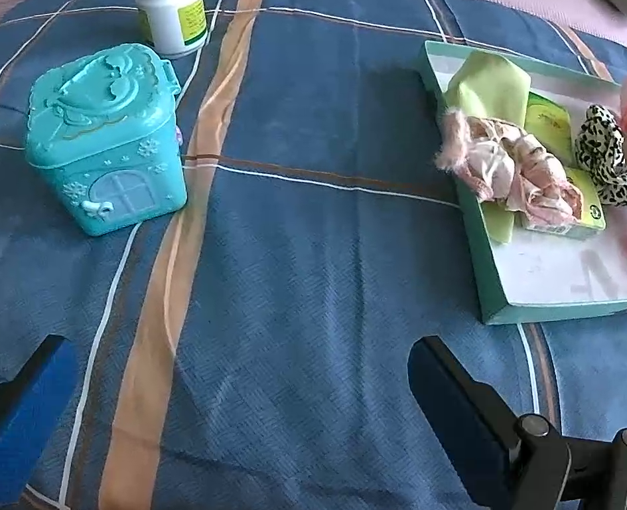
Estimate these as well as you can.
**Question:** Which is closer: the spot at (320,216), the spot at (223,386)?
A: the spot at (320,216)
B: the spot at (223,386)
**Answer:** B

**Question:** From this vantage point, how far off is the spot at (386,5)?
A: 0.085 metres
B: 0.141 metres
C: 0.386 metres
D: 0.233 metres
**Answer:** C

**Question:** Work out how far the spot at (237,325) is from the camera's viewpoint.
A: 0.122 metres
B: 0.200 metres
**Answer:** B

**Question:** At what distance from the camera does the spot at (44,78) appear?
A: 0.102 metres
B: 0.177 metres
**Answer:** B

